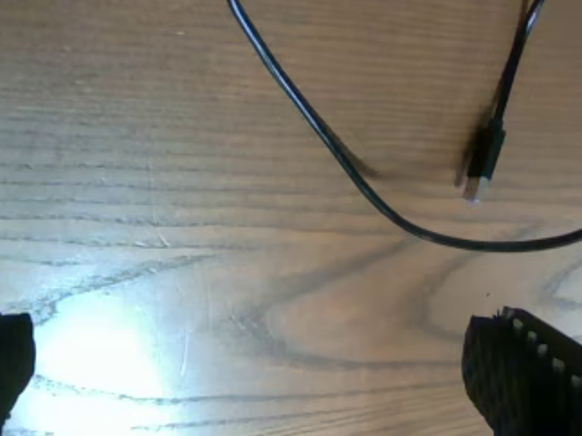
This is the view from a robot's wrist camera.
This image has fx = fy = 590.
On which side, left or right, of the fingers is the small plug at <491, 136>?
right
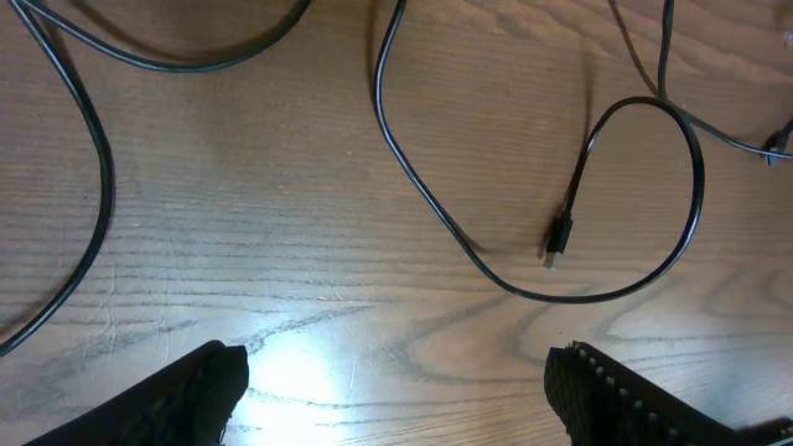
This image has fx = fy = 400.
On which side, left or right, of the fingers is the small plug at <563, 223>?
right
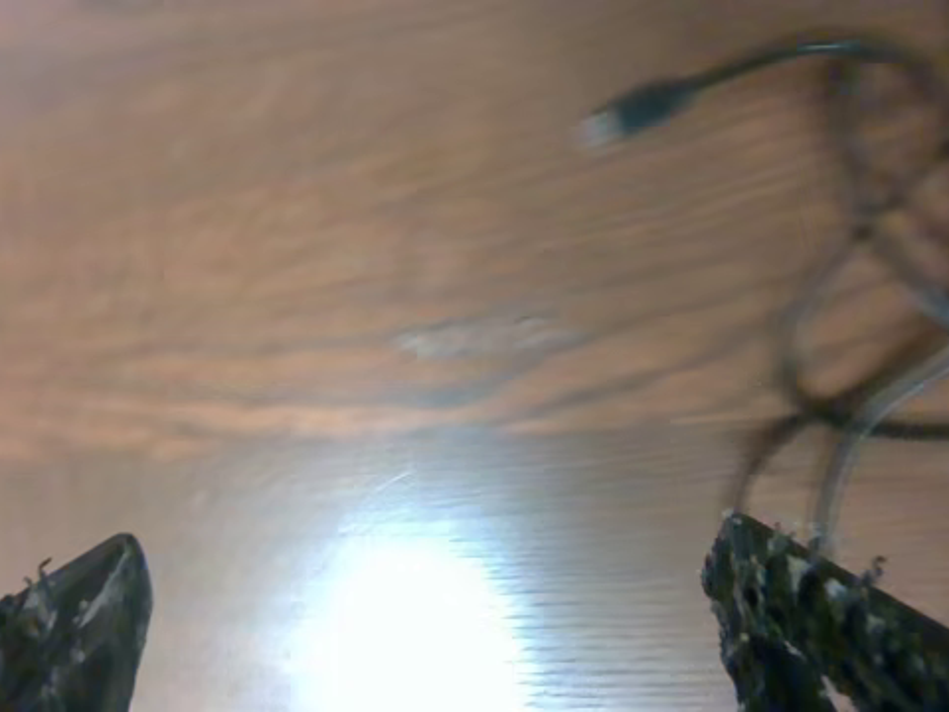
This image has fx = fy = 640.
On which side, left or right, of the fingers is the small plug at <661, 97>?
right
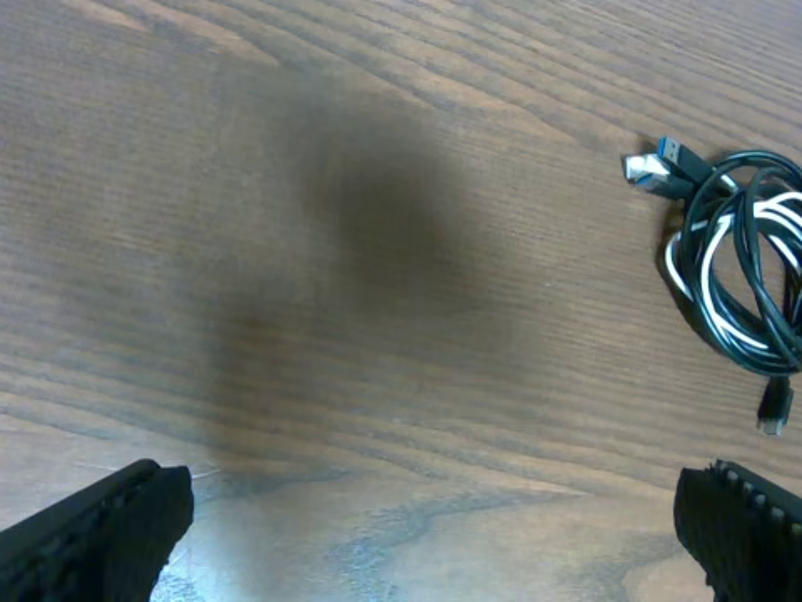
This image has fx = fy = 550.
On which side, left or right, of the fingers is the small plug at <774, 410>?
right
